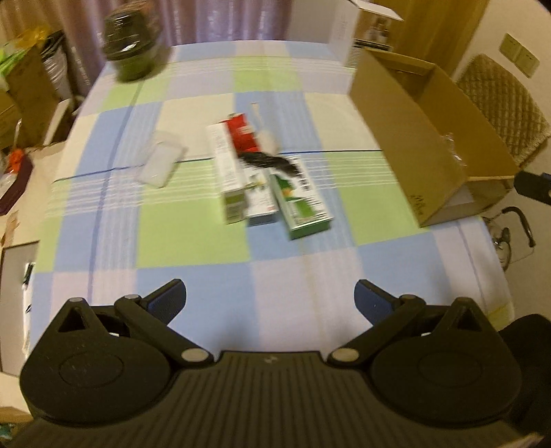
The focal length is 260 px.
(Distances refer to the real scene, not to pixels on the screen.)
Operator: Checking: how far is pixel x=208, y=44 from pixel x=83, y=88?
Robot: 129.0cm
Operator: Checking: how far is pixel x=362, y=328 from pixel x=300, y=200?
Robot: 18.1cm
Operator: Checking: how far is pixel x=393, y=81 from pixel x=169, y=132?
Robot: 39.0cm
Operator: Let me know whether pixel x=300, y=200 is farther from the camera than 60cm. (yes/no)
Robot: No
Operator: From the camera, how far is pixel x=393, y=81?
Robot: 34.4cm
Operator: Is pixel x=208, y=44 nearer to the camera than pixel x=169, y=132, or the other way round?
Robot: Pixel x=169, y=132
